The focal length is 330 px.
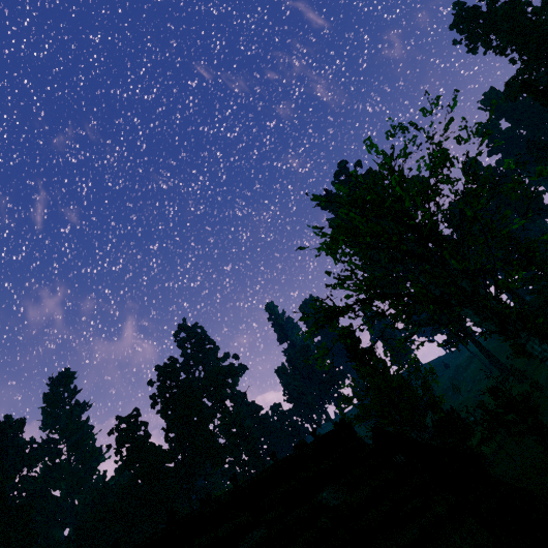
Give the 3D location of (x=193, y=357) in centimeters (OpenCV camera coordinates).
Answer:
(-1898, 1951, 8069)

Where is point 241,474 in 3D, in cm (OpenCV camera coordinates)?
(-685, 4238, 7348)

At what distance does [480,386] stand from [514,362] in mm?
11139

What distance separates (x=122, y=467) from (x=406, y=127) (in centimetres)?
7252

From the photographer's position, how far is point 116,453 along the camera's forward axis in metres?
61.9

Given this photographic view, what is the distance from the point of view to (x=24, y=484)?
84.0m

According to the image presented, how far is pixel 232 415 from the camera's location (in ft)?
224

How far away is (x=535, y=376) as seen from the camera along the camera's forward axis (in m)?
56.5

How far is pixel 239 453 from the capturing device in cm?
7576

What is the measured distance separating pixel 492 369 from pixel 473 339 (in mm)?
19206

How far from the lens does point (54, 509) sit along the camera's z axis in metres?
77.7

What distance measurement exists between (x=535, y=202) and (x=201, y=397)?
84.4m

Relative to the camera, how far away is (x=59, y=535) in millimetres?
78416

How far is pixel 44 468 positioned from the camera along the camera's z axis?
8065 centimetres

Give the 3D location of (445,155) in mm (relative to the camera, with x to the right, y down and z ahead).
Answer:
(5519, -3838, 10277)

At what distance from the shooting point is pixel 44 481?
8214cm
